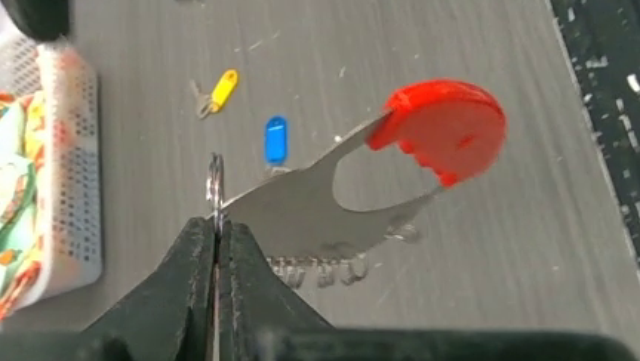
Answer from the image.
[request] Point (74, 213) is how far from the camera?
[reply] 25.9 inches
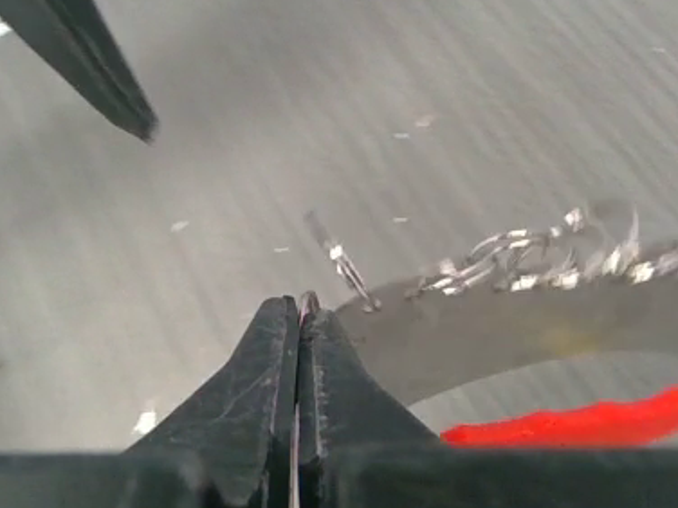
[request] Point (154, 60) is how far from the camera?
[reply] 21.1 inches
